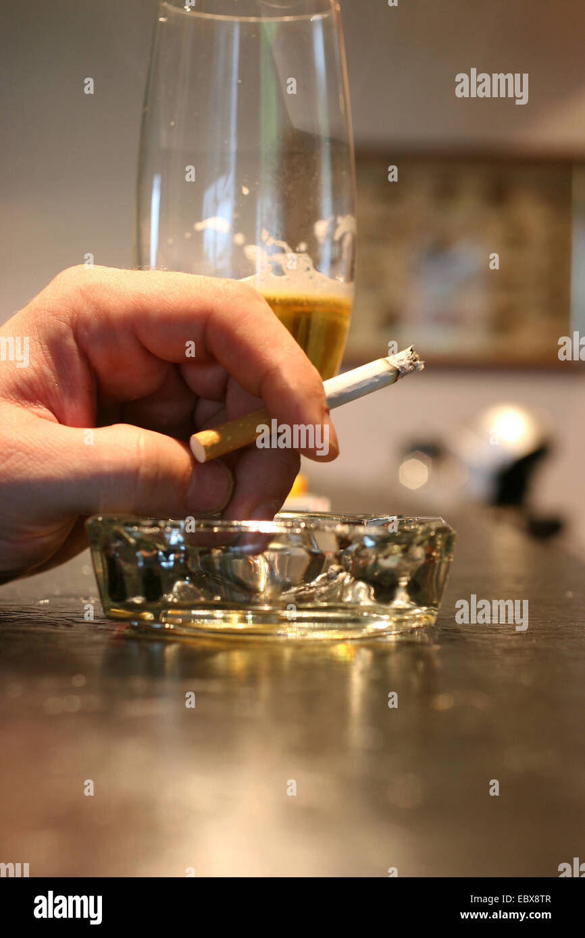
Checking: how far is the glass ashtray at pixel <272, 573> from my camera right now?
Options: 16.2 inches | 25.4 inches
16.2 inches
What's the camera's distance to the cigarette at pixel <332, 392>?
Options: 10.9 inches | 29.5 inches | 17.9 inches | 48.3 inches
17.9 inches
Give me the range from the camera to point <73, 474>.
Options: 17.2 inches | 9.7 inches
17.2 inches
